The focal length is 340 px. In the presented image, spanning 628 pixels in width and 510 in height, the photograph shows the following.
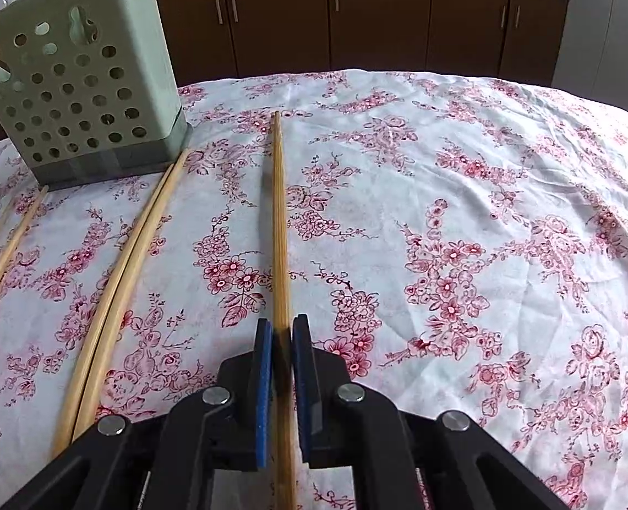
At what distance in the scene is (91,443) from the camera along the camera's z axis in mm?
52

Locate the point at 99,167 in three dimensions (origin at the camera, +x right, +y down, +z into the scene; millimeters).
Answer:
(-142, -58, 189)

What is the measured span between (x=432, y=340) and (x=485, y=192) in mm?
105

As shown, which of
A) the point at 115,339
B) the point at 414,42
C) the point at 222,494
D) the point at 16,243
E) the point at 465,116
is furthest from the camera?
the point at 414,42

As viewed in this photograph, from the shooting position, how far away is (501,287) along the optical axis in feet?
0.458

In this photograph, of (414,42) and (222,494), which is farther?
(414,42)

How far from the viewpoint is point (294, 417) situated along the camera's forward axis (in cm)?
10.8

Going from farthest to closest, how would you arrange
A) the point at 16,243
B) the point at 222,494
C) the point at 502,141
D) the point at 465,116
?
the point at 465,116
the point at 502,141
the point at 16,243
the point at 222,494

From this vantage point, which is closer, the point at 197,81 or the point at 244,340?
the point at 244,340

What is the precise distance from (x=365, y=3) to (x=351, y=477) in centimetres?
135.3

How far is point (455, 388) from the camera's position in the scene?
113mm

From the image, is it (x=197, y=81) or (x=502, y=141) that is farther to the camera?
(x=197, y=81)

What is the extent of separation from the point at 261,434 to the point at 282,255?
0.093 meters

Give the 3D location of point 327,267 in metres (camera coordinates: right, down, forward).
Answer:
(0.006, 0.005, 0.150)

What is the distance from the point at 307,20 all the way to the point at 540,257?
1.244m

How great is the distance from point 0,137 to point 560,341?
214.4cm

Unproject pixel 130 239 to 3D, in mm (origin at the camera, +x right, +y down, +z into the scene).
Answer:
(-94, -8, 156)

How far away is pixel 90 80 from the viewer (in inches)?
5.55

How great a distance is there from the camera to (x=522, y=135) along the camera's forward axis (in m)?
0.226

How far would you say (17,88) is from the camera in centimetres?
12.7

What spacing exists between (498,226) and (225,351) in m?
0.149

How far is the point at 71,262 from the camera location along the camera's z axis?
0.152 metres

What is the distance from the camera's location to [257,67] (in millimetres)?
1169
